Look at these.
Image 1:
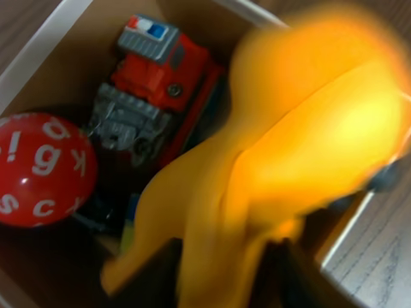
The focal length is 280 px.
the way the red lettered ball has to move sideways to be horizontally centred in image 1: right.
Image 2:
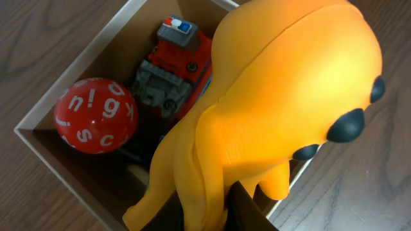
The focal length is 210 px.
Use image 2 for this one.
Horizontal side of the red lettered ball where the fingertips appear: right
